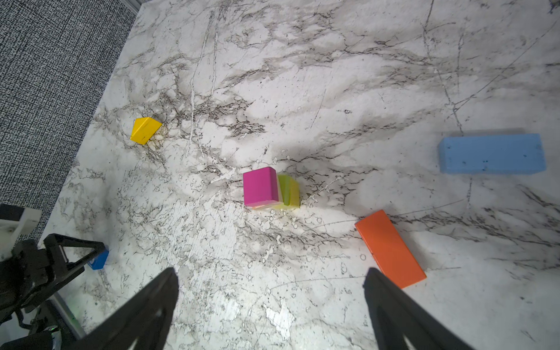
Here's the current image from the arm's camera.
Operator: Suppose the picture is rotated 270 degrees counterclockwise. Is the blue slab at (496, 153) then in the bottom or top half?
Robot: bottom
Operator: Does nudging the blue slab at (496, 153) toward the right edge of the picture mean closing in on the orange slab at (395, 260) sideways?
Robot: no
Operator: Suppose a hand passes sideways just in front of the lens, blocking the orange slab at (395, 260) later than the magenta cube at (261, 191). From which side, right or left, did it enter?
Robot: left
